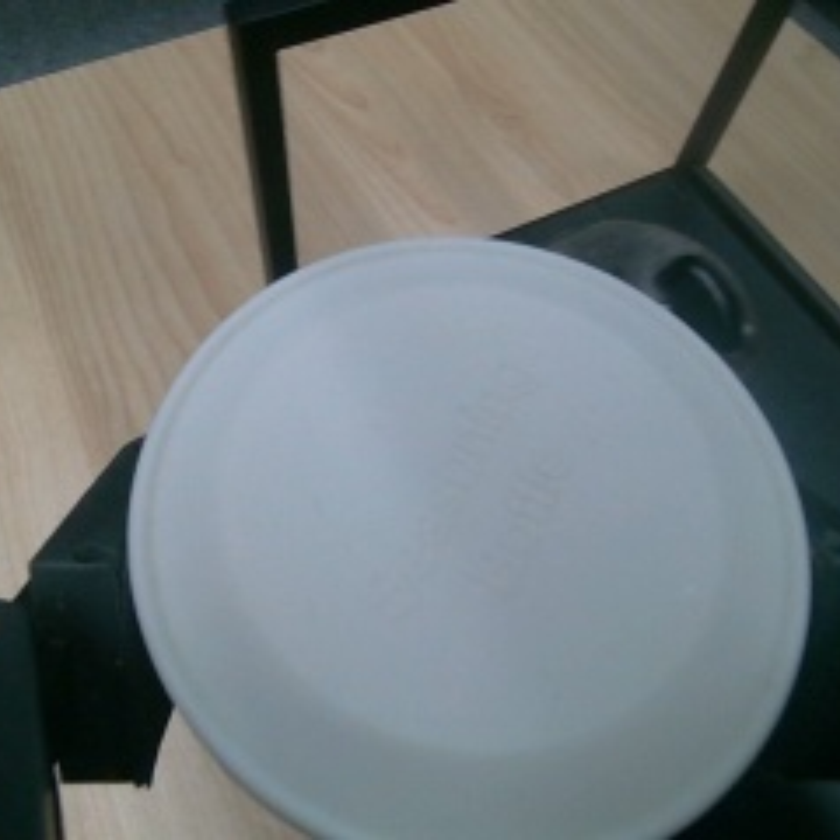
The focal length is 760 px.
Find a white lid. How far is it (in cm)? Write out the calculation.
Location: (470, 537)
Opposite edges: (131, 537), (803, 537)
Apparent size = 803 - 131 = 672 px
Physical size ≈ 6.4 cm
Depth = focal length * physical size / apparent size = 760 * 6.4 / 672 = 7.2 cm
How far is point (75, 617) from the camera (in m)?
0.072
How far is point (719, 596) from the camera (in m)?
0.069
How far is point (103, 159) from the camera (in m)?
0.378
